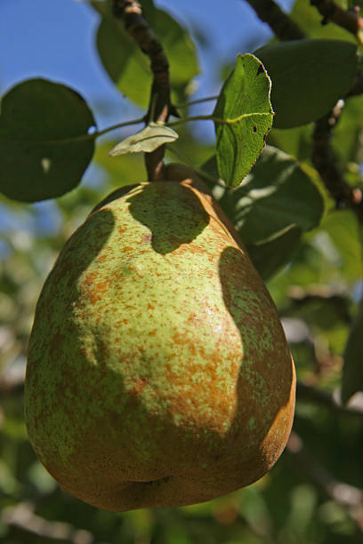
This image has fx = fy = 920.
Which one is deeper in the image, the leaf stem near x=117, y=126 or the leaf with hole near x=242, y=119?
1) the leaf stem
2) the leaf with hole
Answer:
1) the leaf stem
Which one is deeper in the image, the point at x=109, y=65 or the point at x=118, y=393?
1) the point at x=109, y=65
2) the point at x=118, y=393
Answer:
1) the point at x=109, y=65
Is the pear near x=156, y=354 less than 100 mm from the camera?
1) No
2) Yes
Answer:
1) No
Judging from the image, how far is the pear near x=156, y=354 from the leaf stem near x=117, y=126?
1) 105 mm
2) 68 mm
Answer:
1) 105 mm
How much distance separates the camera from the point at x=135, y=364?
1) 136 mm
2) 403 mm
3) 234 mm
Answer:
3) 234 mm
does the camera sit more than 310 mm from the point at x=188, y=453
1) Yes
2) No
Answer:
2) No
